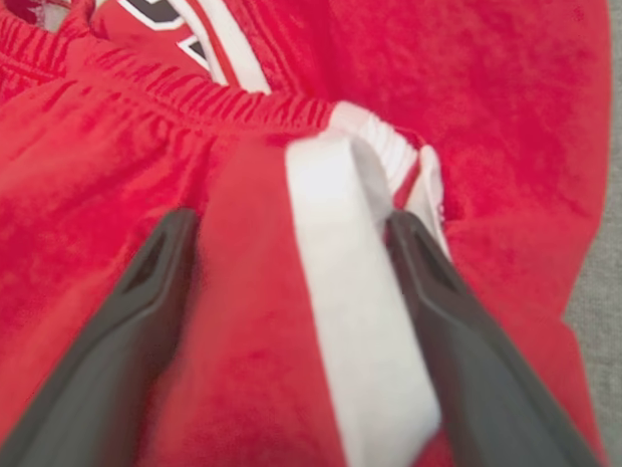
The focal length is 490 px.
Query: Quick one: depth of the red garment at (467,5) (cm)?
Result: Around 10.6 cm.
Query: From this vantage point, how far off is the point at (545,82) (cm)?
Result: That's 10.8 cm.
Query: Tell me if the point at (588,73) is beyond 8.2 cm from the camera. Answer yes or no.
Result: yes
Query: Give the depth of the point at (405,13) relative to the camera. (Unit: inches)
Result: 4.4 in, roughly.
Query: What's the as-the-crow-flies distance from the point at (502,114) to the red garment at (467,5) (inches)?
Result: Just about 1.0 in.
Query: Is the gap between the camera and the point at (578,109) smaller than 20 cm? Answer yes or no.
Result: yes
